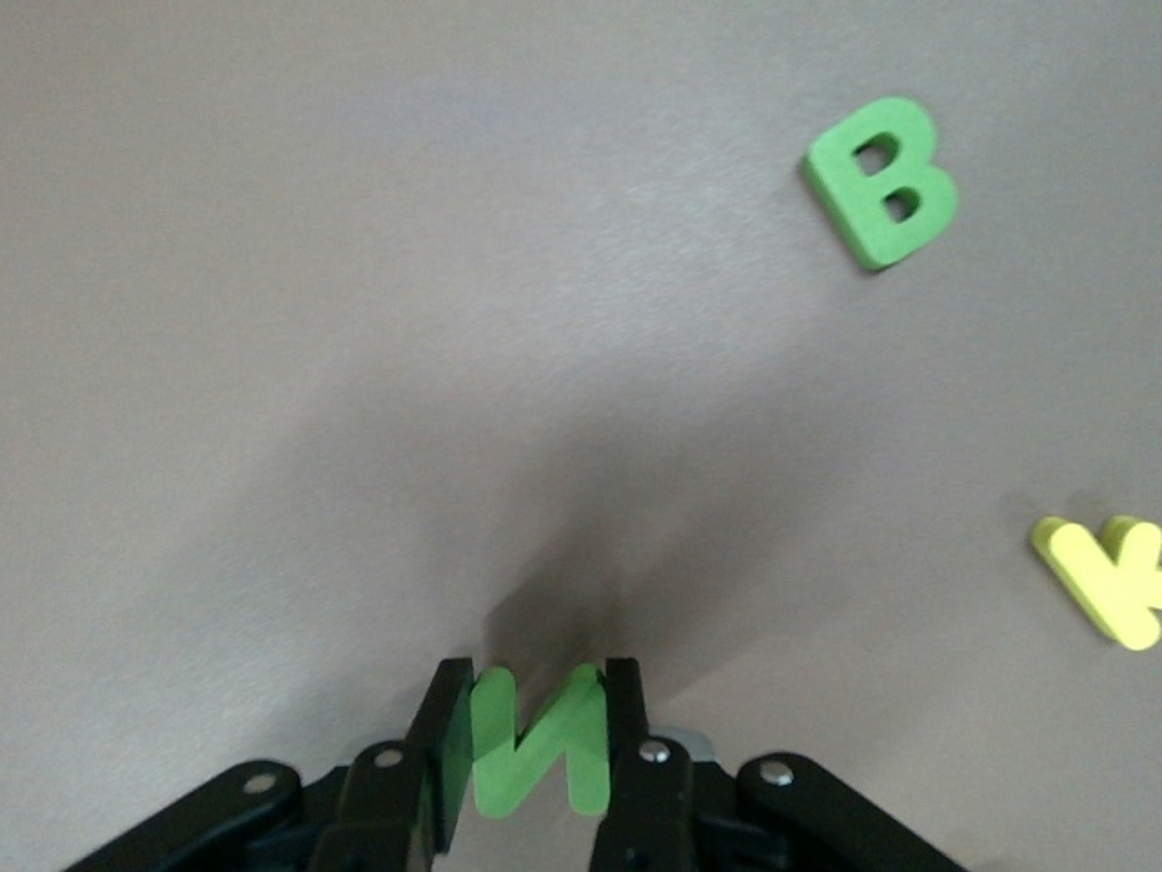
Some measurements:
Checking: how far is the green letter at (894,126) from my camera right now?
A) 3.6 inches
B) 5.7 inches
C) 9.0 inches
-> B) 5.7 inches
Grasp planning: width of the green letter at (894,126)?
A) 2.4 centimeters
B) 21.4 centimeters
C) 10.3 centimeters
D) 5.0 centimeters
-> A) 2.4 centimeters
